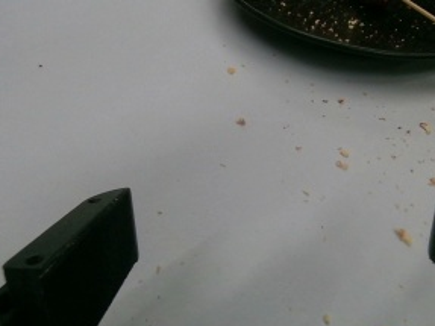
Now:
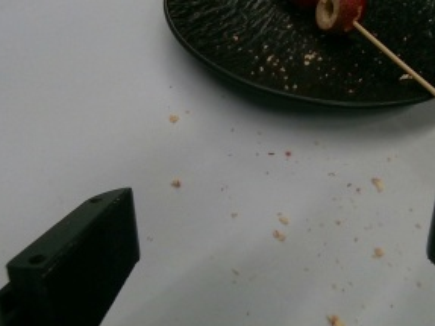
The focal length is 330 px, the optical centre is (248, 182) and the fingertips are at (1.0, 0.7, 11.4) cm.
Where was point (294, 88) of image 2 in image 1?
[346, 41]
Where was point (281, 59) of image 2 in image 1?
[327, 23]
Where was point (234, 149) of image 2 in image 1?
[290, 96]
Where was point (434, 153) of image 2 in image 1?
out of view
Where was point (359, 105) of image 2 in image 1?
[407, 55]
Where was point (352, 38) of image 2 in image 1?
[389, 10]
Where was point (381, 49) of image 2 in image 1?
[422, 12]
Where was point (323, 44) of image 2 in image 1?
[363, 14]
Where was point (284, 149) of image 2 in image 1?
[336, 97]
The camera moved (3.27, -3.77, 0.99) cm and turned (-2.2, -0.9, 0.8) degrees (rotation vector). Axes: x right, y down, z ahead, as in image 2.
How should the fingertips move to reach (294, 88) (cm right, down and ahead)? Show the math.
Same point in image 1: (346, 41)
Lens distortion: small
Corrected for the turn = (346, 41) rotated by (2.2, 0.9, -0.8) degrees = (351, 24)
Disparity in y = 24 - 88 = -64 px
Pixels from centre = 24 - 182 = -158 px
Depth = (focal length * move down - pixels from centre * move ahead) / disparity = (330 * (-3.77) - (-158) * 0.99) / (-64) = (-1244.1 - (-156.42)) / (-64) = -1087.68 / (-64) = 17.0 cm
Right of the camera = (x - centre x) * depth / focal length = (294 - 248) * 17.0 / 330 = 2.4 cm
Down from the camera = (y - centre y) * depth / focal length = (88 - 182) * 17.0 / 330 = -4.8 cm
Offset = (right, down, depth) - fingertips = (2.4, -4.8, 17.0) - (1.0, 0.7, 11.4) = (1.4, -5.5, 5.6) cm
Between the fingers? no
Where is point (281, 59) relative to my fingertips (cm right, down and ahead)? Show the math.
Same point in image 1: (327, 23)
Lens distortion: small
Corrected for the turn = (327, 23) rotated by (2.2, 0.9, -0.8) degrees = (332, 5)
Disparity in y = 5 - 59 = -54 px
Pixels from centre = 5 - 182 = -177 px
Depth = (focal length * move down - pixels from centre * move ahead) / disparity = (330 * (-3.77) - (-177) * 0.99) / (-54) = (-1244.1 - (-175.23)) / (-54) = -1068.87 / (-54) = 19.8 cm
Right of the camera = (x - centre x) * depth / focal length = (281 - 248) * 19.8 / 330 = 2.0 cm
Down from the camera = (y - centre y) * depth / focal length = (59 - 182) * 19.8 / 330 = -7.4 cm
Offset = (right, down, depth) - fingertips = (2.0, -7.4, 19.8) - (1.0, 0.7, 11.4) = (1.0, -8.1, 8.4) cm
Between the fingers? no
